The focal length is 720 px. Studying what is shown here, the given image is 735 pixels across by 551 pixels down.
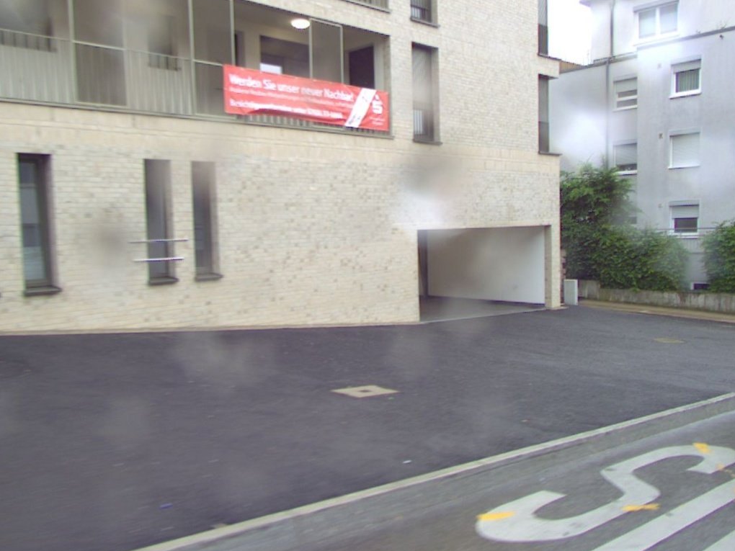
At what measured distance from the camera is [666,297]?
28656mm

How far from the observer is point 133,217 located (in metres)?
12.2

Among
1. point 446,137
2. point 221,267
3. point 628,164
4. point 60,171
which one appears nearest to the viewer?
point 60,171

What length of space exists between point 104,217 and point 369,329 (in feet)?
19.5

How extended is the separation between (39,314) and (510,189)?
14348 millimetres

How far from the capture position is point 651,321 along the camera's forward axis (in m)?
20.7

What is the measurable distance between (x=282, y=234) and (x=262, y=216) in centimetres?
67

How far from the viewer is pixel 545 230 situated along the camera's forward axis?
23.7 metres

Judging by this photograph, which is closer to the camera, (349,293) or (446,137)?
(349,293)

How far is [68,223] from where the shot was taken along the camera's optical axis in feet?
37.0

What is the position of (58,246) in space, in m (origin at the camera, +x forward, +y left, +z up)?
(11.18, 5.02, 0.46)

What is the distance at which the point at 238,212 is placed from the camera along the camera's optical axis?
13.9 metres

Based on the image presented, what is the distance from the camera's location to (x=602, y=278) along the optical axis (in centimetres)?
3032

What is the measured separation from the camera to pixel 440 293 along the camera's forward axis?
26.5 meters

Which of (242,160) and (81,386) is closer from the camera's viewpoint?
(81,386)

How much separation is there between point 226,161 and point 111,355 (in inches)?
221

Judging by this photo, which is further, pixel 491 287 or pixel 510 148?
pixel 491 287

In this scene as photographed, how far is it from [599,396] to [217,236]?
7.64 meters

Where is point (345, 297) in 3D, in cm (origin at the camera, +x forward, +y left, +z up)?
(1631, 52, -49)

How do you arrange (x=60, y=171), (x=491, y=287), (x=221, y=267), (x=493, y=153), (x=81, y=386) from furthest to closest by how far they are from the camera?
(x=491, y=287), (x=493, y=153), (x=221, y=267), (x=60, y=171), (x=81, y=386)

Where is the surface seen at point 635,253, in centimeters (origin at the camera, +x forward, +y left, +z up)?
(2937, -1040, 82)

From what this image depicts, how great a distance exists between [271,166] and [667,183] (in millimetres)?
21449

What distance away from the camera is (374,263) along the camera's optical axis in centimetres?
1702
